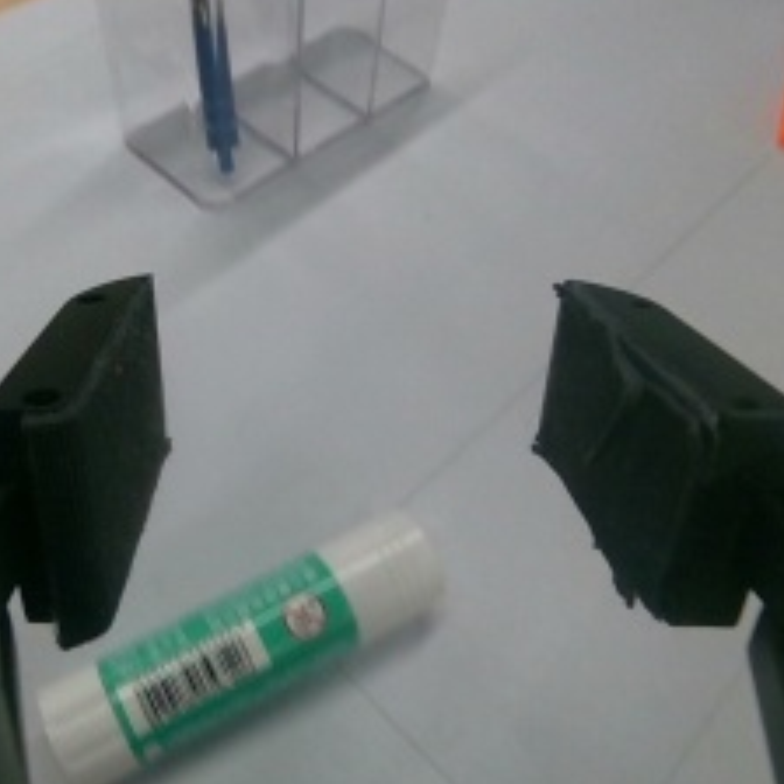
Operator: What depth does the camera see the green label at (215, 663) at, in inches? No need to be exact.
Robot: Approx. 7 inches
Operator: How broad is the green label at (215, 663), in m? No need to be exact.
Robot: Approx. 0.02 meters
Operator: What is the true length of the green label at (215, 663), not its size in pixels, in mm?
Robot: Approx. 56 millimeters
